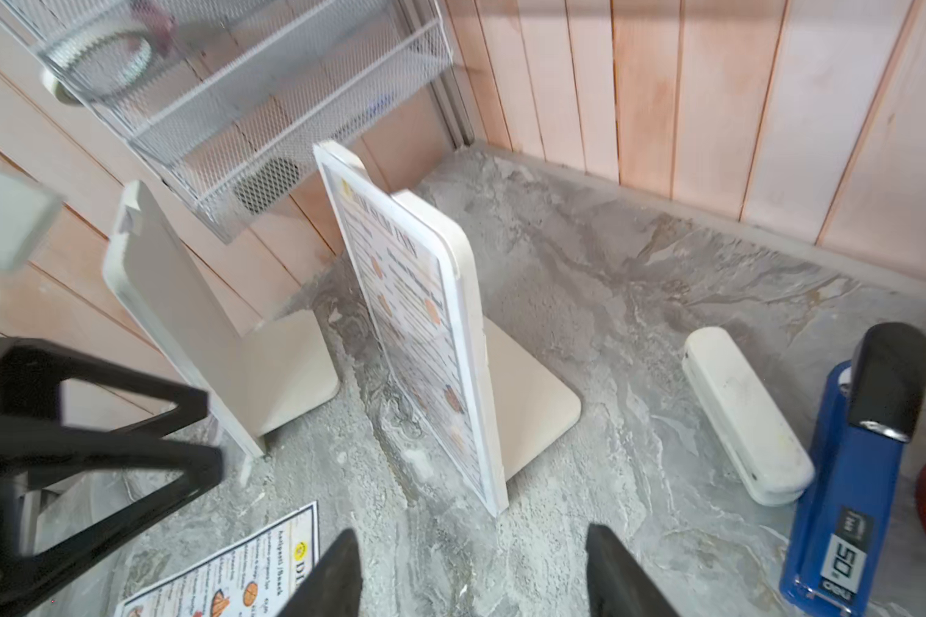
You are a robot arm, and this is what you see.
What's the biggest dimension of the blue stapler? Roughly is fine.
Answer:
6 inches.
